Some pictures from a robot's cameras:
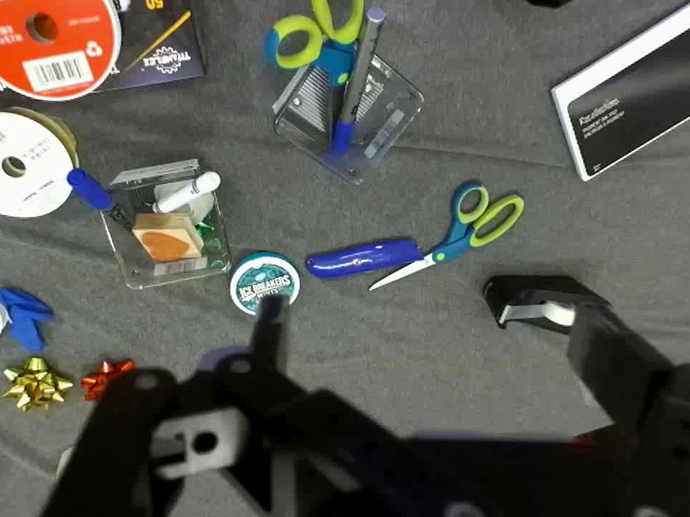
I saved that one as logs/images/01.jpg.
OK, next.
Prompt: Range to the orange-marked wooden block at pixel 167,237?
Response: 48.9 cm.

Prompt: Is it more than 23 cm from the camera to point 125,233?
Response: Yes.

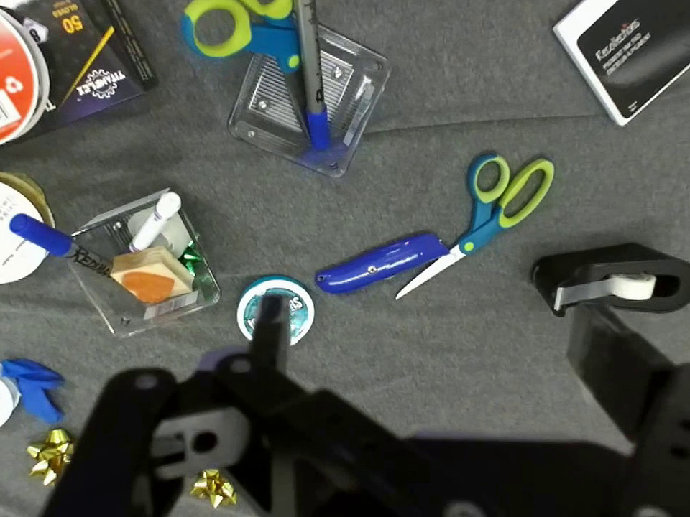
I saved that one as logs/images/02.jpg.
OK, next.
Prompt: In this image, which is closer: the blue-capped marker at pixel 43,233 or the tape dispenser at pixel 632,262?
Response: The blue-capped marker.

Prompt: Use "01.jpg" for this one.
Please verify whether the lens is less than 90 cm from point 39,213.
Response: Yes.

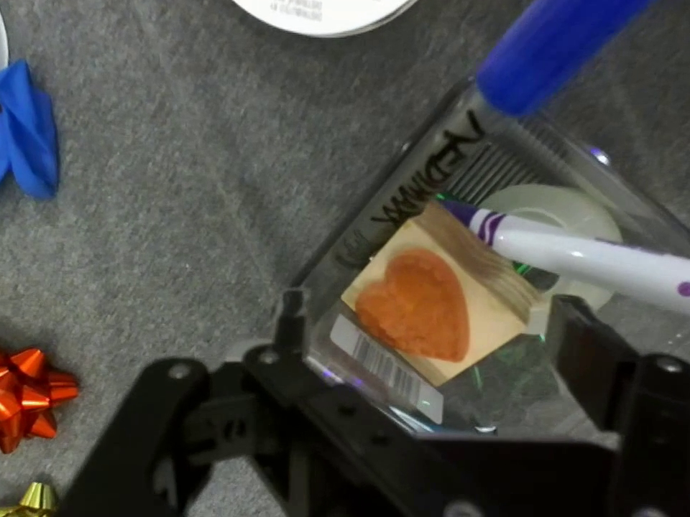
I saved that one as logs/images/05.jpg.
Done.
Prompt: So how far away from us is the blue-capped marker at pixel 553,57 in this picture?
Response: 10.8 cm.

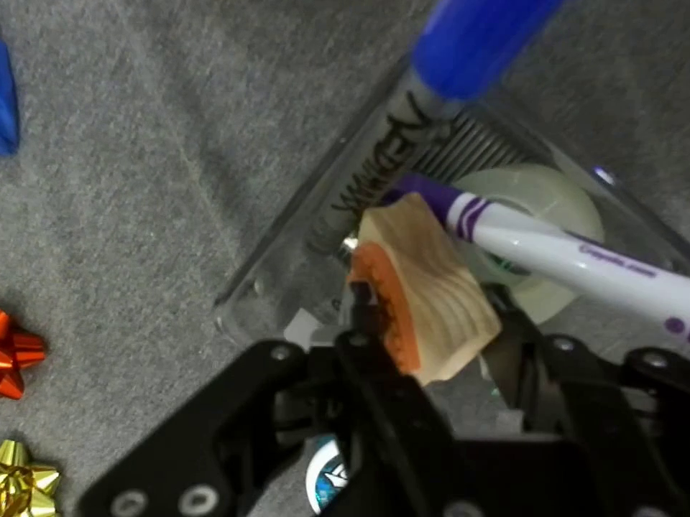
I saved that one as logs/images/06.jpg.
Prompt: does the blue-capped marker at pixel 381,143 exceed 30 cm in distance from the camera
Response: No.

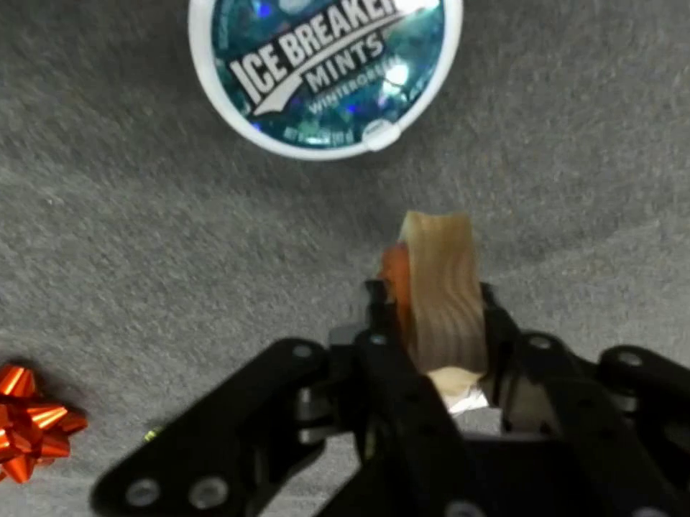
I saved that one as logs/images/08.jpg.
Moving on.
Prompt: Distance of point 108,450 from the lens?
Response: 28.5 cm.

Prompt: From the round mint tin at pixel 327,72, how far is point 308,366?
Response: 9.1 cm.

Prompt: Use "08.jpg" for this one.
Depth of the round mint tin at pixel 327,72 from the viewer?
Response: 15.9 cm.

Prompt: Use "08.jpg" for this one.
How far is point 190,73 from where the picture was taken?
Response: 16.7 cm.

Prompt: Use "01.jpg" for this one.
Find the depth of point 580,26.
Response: 54.5 cm.

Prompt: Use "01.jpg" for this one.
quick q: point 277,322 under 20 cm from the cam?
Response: Yes.

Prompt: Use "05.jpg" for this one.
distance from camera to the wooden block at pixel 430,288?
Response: 17.3 cm.

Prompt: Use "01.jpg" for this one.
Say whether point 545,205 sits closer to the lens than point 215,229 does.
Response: No.

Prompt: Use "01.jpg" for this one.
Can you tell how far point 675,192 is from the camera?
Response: 68.0 cm.

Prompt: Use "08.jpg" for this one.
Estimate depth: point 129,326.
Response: 23.0 cm.

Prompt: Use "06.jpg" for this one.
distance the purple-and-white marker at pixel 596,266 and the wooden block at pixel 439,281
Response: 3.8 cm.

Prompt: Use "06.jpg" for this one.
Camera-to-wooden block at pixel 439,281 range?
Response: 13.9 cm.

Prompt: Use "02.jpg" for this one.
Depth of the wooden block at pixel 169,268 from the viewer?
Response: 44.5 cm.

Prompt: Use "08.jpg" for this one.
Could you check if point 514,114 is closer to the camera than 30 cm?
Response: Yes.

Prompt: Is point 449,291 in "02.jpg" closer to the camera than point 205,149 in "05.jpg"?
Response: No.

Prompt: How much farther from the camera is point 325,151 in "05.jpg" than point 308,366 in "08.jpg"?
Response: 10.8 cm.

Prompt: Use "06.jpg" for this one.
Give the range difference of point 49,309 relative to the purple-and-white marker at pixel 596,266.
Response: 13.7 cm.

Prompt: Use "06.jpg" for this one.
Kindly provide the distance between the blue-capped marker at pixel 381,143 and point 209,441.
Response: 7.4 cm.

